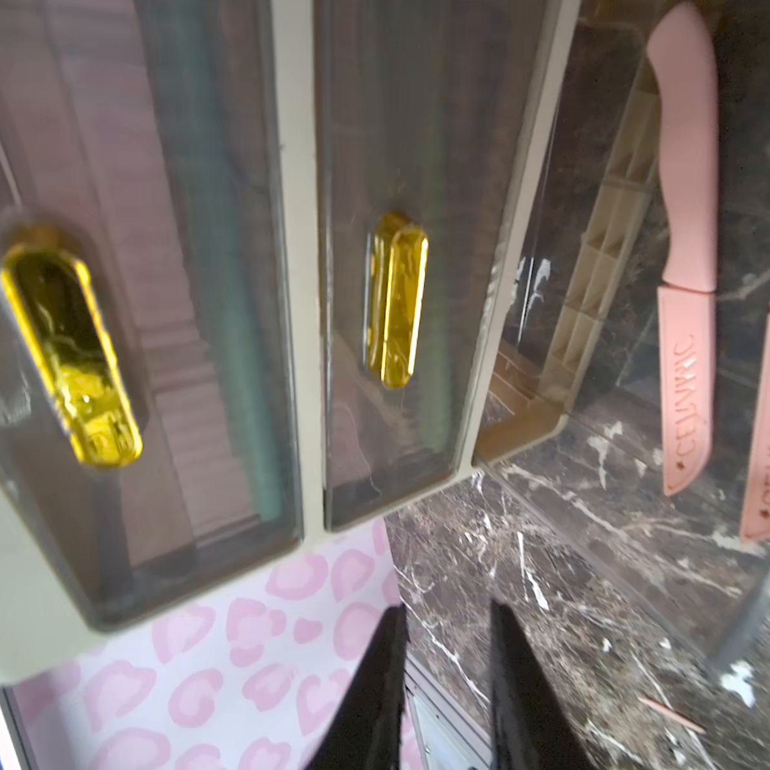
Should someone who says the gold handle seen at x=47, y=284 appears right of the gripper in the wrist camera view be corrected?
yes
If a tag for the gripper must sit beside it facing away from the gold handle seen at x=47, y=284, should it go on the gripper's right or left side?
right
